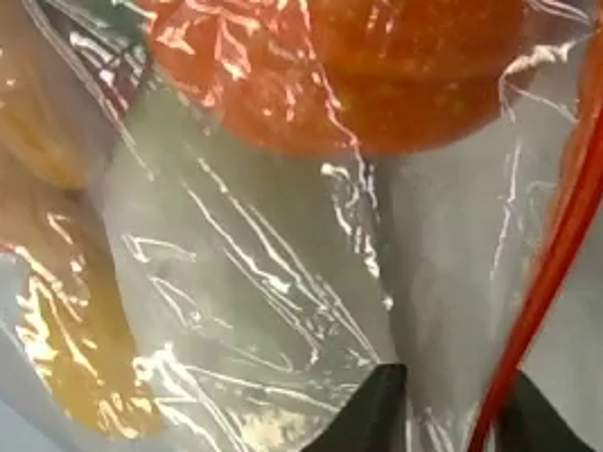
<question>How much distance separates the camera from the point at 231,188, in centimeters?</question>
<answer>16.3 cm</answer>
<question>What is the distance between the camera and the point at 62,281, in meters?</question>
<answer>0.195 m</answer>
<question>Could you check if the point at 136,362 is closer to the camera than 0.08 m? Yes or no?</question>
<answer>no</answer>
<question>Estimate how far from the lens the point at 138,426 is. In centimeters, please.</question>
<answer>19.9 cm</answer>
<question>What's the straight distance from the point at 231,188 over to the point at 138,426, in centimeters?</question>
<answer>6.6 cm</answer>
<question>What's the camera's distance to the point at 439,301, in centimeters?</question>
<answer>16.6 cm</answer>
